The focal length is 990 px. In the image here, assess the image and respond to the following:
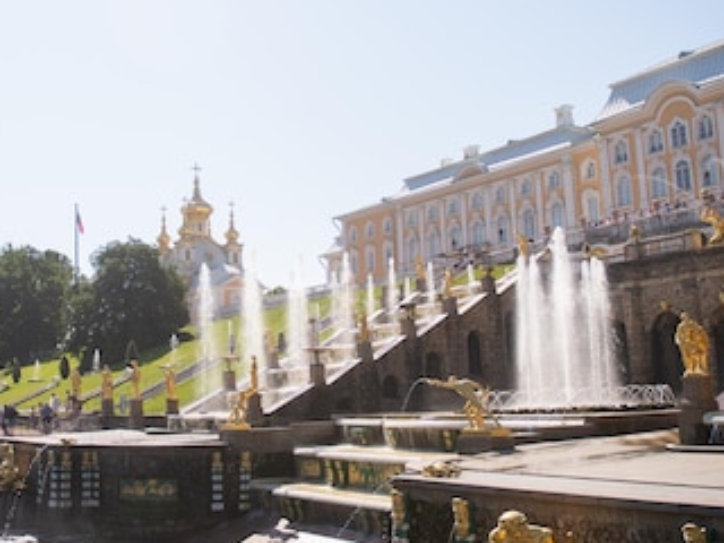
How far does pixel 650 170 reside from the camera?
192 ft

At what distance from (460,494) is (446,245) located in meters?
62.3

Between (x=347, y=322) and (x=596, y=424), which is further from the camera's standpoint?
(x=347, y=322)

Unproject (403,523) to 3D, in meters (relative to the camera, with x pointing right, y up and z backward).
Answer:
(0.49, -3.13, -12.66)

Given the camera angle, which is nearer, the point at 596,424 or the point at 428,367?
the point at 596,424

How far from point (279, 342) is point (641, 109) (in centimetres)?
2513

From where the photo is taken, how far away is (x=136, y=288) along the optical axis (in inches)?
2761

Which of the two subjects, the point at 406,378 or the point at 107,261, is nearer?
the point at 406,378

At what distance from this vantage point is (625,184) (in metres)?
60.0

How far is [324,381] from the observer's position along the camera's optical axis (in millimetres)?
29197

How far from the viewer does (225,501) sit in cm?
2313

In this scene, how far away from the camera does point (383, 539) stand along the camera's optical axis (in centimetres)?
1767

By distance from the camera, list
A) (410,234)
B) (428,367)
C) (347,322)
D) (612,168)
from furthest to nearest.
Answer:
1. (410,234)
2. (612,168)
3. (347,322)
4. (428,367)

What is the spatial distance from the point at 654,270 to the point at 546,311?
14.4 ft

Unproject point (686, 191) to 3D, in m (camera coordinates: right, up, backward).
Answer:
(17.46, 4.43, -55.77)

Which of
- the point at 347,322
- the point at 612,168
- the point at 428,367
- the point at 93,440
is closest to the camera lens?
the point at 93,440

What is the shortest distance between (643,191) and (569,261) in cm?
2725

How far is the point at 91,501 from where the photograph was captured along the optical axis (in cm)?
2467

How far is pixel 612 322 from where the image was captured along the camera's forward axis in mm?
31322

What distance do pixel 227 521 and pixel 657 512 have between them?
1482 centimetres

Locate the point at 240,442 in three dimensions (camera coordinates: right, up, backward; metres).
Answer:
(-2.90, -4.06, -23.64)

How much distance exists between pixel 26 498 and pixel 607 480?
19.8 metres

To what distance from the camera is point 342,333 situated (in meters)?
39.4
